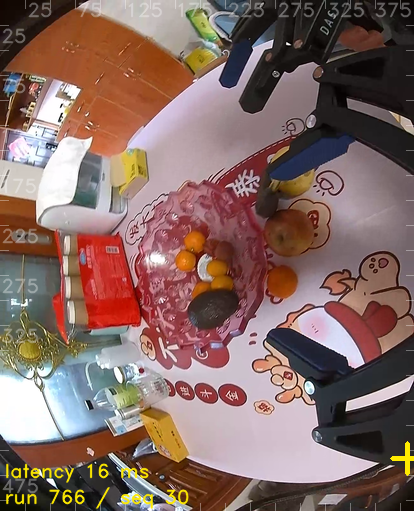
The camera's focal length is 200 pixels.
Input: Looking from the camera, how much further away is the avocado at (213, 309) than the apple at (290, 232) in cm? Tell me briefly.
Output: It's 3.6 centimetres farther away.
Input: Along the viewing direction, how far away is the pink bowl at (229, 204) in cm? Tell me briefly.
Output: Roughly 28.1 centimetres from the viewpoint.
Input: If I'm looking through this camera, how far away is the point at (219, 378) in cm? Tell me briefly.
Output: The depth is 33.2 centimetres.
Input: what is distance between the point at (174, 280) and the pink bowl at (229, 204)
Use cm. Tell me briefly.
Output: 20.5 centimetres
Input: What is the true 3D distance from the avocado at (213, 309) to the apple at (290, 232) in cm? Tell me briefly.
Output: approx 14.6 centimetres
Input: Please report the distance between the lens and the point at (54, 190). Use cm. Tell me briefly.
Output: Approximately 36.2 centimetres.
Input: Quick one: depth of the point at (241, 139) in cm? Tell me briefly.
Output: 34.4 centimetres or so.
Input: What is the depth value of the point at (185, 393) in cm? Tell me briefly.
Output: Roughly 38.1 centimetres.
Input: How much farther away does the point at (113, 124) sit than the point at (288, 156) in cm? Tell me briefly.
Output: Depth difference is 139.3 centimetres.
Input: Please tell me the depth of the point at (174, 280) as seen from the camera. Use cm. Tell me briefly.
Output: Around 40.1 centimetres.
